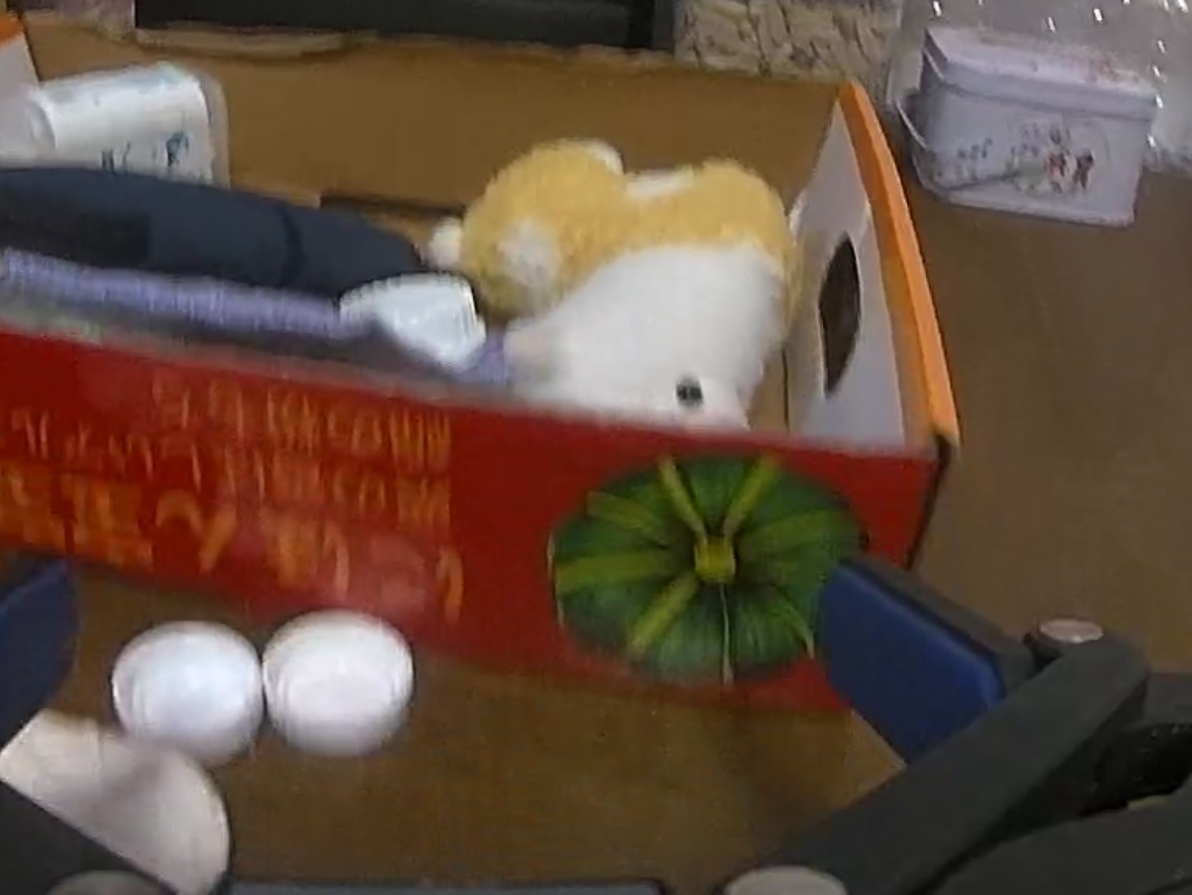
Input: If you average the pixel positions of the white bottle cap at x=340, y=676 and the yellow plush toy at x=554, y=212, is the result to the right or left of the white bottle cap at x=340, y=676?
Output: Right.
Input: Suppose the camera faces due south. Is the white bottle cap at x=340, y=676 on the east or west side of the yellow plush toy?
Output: East.
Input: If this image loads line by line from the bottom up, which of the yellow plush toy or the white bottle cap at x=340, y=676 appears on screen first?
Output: The white bottle cap.
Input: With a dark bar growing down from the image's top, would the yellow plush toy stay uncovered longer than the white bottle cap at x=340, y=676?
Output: No.
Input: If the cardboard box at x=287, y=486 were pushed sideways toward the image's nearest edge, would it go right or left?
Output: Left.
